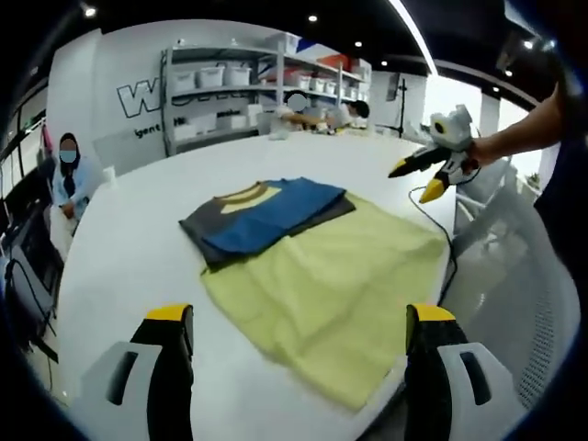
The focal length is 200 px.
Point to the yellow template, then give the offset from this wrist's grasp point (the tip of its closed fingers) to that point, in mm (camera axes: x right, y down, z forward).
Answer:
(339, 286), offset (53, 29, 99)

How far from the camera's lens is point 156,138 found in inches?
73.17

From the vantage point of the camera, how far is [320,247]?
285 mm

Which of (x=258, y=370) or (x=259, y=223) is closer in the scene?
(x=258, y=370)

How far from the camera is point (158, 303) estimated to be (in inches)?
7.19

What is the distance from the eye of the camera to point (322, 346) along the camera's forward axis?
0.16 meters

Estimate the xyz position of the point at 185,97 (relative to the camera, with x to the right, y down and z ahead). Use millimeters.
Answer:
(-1500, -1631, 1902)

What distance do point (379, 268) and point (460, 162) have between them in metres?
0.22

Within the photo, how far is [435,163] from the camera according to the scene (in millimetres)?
295

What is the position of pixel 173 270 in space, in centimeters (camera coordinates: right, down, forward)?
(-17.9, 7.2, 23.3)

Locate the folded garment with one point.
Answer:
(262, 216)

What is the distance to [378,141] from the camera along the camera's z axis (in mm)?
1234

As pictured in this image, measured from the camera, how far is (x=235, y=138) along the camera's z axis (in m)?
2.62

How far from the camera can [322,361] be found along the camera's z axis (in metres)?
0.15

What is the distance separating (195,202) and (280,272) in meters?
0.29

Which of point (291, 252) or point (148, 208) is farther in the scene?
point (148, 208)

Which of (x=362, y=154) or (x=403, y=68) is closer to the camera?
(x=362, y=154)

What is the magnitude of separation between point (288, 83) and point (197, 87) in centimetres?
165.0

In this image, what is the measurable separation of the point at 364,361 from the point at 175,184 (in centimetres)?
62.4
